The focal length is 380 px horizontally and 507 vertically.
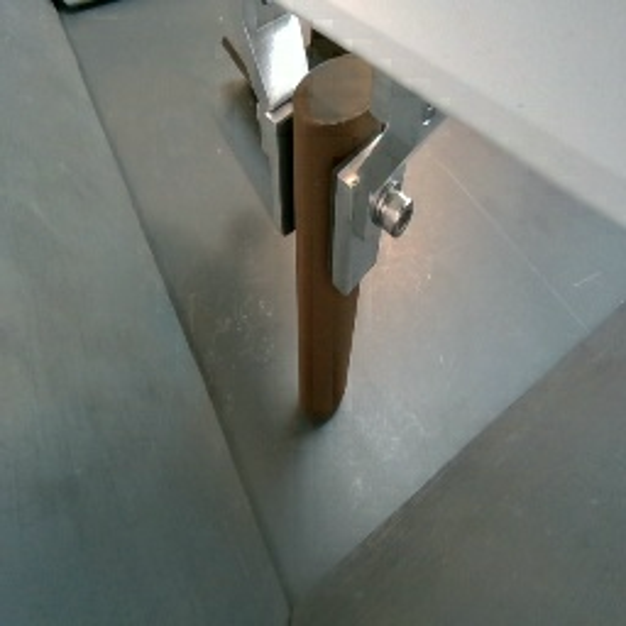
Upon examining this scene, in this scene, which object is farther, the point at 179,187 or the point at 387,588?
the point at 179,187

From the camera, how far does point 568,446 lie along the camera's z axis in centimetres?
19.2

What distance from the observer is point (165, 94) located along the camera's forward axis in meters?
0.37

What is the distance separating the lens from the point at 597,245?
308 mm

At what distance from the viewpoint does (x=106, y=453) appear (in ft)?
0.54

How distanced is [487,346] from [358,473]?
117 millimetres

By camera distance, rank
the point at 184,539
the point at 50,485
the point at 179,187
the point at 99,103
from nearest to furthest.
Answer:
the point at 50,485
the point at 184,539
the point at 179,187
the point at 99,103

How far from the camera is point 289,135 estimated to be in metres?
0.14

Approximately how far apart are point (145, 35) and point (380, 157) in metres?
0.41

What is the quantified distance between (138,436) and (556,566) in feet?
0.60

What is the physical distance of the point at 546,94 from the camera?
0.06m

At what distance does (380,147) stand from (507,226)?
0.25m

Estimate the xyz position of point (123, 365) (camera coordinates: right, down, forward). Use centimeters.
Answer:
(-9.5, 2.1, 19.8)

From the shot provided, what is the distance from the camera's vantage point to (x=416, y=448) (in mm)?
232

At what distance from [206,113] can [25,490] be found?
291 mm

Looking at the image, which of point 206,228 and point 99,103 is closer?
point 206,228

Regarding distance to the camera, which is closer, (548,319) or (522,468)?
(522,468)

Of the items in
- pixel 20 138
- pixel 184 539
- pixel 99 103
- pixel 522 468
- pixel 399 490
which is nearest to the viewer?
pixel 184 539

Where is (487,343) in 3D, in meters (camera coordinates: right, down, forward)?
(0.127, 0.016, 0.264)

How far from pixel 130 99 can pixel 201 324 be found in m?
0.21

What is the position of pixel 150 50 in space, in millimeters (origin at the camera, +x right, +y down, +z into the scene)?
(-164, -208, 399)

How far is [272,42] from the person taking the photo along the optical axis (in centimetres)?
12.3

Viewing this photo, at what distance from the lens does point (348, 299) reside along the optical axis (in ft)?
0.57
